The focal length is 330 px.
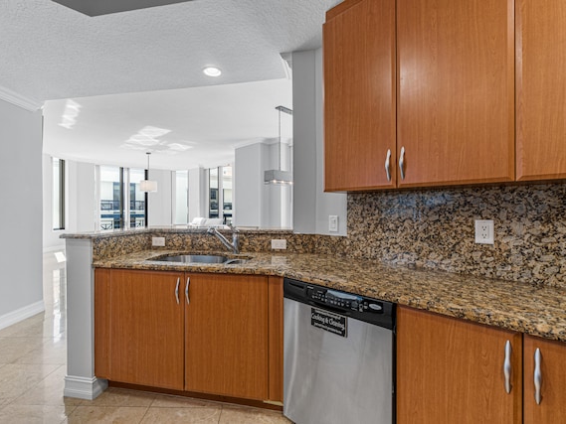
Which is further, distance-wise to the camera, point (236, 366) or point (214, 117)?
point (214, 117)

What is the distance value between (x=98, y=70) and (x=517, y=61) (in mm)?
3029

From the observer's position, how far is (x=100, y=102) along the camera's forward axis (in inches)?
169

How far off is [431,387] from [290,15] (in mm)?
2137

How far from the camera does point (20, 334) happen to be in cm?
307

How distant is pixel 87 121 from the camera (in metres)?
5.21

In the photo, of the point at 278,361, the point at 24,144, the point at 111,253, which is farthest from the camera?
the point at 24,144

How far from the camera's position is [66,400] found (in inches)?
80.0

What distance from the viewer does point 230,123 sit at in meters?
5.60

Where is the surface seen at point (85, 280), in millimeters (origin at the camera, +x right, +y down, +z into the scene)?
(-1278, 443, 2062)

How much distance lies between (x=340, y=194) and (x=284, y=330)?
39.5 inches

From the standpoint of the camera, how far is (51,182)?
8081 millimetres

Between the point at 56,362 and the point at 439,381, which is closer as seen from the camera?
the point at 439,381

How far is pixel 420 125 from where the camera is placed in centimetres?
151

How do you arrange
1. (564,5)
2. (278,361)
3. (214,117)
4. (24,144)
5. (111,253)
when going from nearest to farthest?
(564,5) < (278,361) < (111,253) < (24,144) < (214,117)

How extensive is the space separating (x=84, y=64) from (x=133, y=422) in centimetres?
273

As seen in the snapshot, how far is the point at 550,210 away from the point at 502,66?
2.22ft

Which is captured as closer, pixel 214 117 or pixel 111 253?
pixel 111 253

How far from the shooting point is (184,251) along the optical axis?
8.48 ft

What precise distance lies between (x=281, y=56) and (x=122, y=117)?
3.53 meters

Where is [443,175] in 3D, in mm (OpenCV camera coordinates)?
(698, -161, 1455)

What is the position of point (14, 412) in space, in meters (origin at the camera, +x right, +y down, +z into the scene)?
(-1.61, 1.20, 1.90)

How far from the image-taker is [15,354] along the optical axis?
2653 mm
